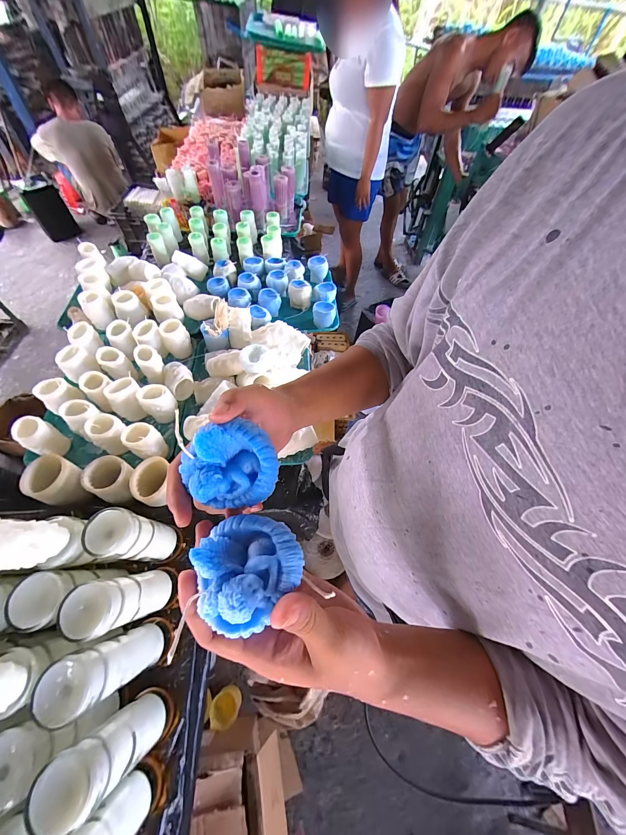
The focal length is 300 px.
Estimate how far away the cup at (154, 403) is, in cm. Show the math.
Edges: (139, 403), (177, 403)
True size ≈ 9.8 cm
Size in the image = 177 − 139 = 38 px
Depth = focal length × true size ÷ size in the image = 300 × 9.8 ÷ 38 = 77.4 cm
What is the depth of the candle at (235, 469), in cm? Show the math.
Edges: (180, 463), (279, 463)
True size ≈ 7.6 cm
Size in the image = 279 − 180 = 99 px
Depth = focal length × true size ÷ size in the image = 300 × 7.6 ÷ 99 = 23.0 cm
